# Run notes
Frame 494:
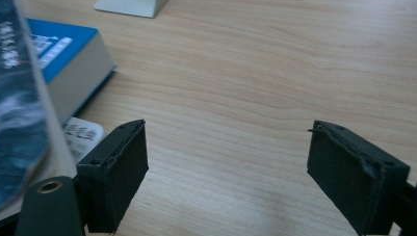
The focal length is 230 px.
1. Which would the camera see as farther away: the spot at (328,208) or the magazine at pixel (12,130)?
The spot at (328,208)
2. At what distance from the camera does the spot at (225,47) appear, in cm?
21.3 cm
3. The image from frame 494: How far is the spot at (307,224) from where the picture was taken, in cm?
12.7 cm
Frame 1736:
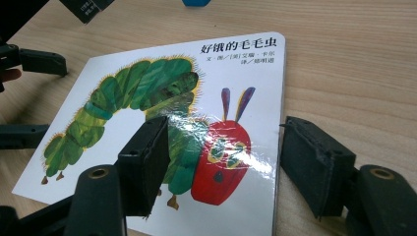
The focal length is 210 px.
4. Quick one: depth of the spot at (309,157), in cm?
7.2 cm
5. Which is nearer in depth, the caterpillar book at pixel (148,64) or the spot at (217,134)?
The spot at (217,134)
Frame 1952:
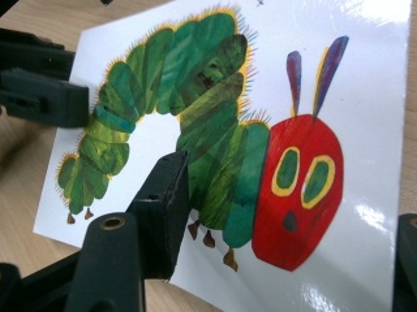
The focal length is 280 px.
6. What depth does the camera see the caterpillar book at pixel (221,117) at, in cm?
9.6 cm
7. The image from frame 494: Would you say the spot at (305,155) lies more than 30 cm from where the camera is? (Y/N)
N
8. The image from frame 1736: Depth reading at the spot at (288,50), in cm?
13.9 cm
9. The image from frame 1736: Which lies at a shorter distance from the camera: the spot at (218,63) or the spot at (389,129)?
The spot at (389,129)
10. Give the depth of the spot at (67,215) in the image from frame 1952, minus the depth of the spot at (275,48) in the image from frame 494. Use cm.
-4.3 cm
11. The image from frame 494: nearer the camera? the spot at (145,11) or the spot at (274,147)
The spot at (274,147)
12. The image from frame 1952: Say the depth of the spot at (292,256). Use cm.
7.1 cm
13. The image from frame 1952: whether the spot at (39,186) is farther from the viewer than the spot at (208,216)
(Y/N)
Y
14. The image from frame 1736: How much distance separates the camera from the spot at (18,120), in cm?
23.4 cm
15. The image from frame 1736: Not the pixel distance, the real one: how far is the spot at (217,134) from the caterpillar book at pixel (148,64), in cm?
9.4 cm
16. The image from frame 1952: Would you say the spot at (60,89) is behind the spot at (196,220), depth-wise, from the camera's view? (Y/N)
Y
